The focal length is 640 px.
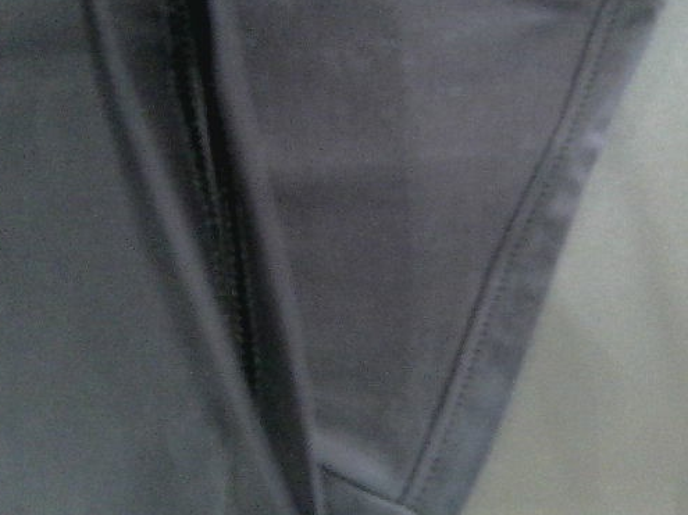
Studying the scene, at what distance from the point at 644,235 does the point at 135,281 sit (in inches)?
4.68

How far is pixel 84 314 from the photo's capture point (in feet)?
0.483

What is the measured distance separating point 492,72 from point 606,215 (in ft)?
0.143

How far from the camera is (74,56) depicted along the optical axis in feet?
0.479

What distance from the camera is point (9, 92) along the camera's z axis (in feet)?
0.478

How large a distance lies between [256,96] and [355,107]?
0.022 meters

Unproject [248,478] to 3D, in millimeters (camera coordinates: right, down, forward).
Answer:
(-21, 49, 148)

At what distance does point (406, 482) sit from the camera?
147 mm

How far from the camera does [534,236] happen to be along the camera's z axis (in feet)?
0.487

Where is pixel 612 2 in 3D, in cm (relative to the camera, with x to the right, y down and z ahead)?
(6.5, -6.2, 14.9)

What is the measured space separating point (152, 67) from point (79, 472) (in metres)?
0.092

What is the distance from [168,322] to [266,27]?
71 mm

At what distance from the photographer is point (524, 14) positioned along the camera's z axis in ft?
0.486

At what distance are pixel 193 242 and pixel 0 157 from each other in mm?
46

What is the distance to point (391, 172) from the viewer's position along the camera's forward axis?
0.147m

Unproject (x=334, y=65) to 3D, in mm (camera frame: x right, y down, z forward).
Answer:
(-2, -44, 146)

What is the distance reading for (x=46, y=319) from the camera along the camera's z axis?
14.7cm

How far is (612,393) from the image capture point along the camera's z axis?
0.150 metres
